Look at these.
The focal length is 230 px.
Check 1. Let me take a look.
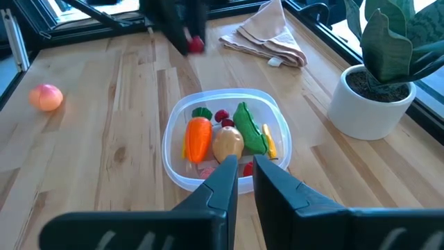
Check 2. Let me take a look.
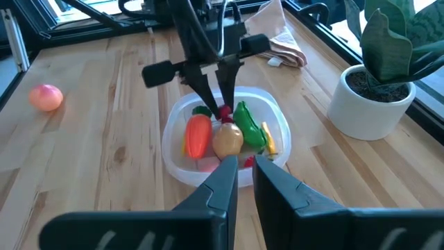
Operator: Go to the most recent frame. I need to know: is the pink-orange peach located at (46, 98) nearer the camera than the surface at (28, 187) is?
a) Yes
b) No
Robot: b
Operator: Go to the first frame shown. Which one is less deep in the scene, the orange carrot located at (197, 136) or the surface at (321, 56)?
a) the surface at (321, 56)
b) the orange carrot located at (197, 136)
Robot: b
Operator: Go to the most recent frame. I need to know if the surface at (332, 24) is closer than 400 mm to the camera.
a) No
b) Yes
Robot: a
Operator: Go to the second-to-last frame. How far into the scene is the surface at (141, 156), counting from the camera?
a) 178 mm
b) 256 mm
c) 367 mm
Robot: c
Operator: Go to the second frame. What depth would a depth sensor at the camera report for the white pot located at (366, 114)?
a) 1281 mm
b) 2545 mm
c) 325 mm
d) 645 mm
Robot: c
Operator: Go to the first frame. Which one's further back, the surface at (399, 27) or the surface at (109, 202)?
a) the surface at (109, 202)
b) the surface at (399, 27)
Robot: a
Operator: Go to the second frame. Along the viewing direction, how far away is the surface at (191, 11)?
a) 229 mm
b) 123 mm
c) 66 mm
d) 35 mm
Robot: a
